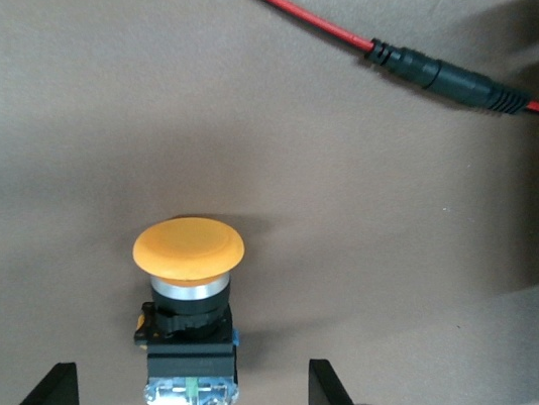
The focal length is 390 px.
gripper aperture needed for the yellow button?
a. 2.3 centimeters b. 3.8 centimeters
b
